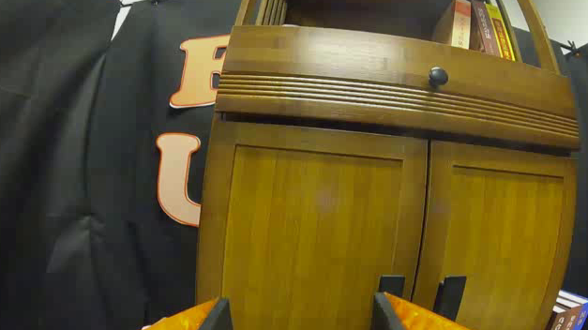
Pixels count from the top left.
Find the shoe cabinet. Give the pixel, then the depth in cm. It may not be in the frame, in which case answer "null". [394, 96], 35.3 cm
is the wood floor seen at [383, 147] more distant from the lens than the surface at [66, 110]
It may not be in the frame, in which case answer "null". null
